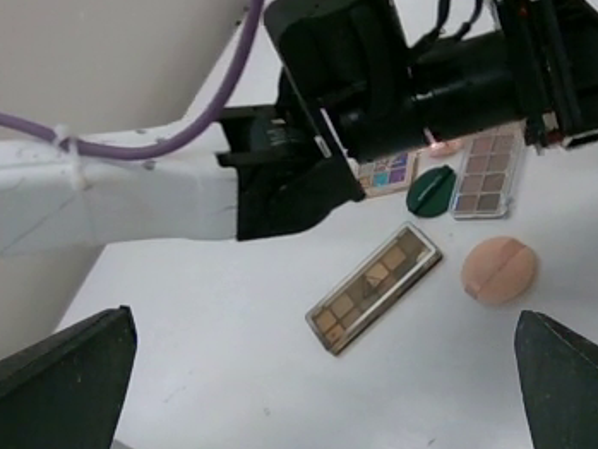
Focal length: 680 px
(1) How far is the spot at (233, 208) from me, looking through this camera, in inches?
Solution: It's about 15.4 inches away.
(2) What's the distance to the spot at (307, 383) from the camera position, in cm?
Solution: Somewhere near 58.2 centimeters.
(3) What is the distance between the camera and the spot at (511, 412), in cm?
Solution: Estimated at 46.1 centimeters.
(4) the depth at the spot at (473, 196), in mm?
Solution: The spot at (473, 196) sits about 575 millimeters away.
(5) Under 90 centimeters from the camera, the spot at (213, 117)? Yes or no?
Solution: yes
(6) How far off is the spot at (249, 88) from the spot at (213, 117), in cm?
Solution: Around 52.5 centimeters.
